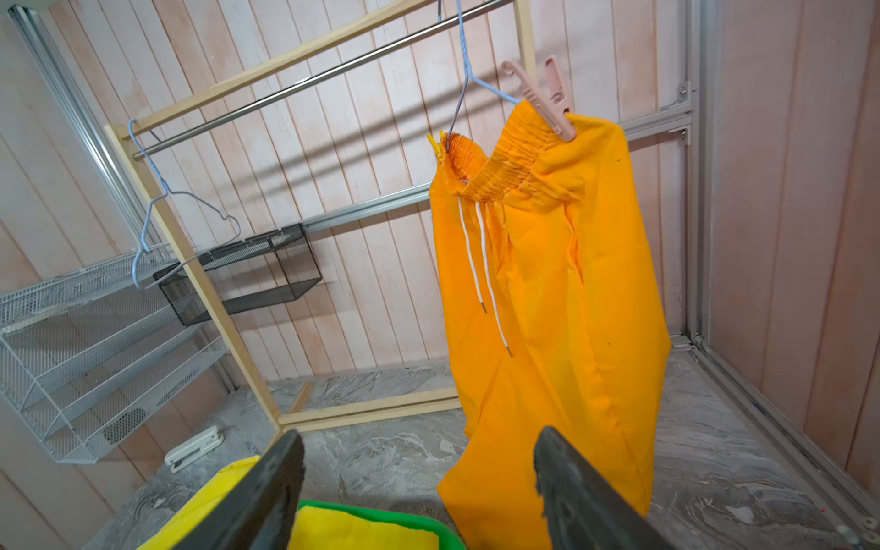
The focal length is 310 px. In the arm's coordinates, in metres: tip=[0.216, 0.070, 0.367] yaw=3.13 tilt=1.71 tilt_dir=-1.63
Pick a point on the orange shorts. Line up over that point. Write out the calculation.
Orange shorts: pixel (547, 285)
Going straight down, the gripper lands: below the picture
Gap right in the picture ≈ 0.116 m
Gap up in the picture ≈ 0.242 m
Picture right, in the arm's axes = (cos(yaw), sin(yaw)) = (cos(3.13), sin(3.13)) = (-1.000, 0.012)
Picture up, in the arm's axes = (-sin(yaw), cos(yaw)) = (-0.012, -1.000)
Move = gap right * picture right + gap up * picture up = 0.116 * (-1.000, 0.012) + 0.242 * (-0.012, -1.000) = (-0.119, -0.241) m
Target = tip + move = (0.216, 0.070) + (-0.119, -0.241) = (0.097, -0.171) m
Length of the move = sqrt((-0.119)^2 + (-0.241)^2) = 0.269 m
Already lined up (within 0.02 m)? 0.269 >= 0.02, so no
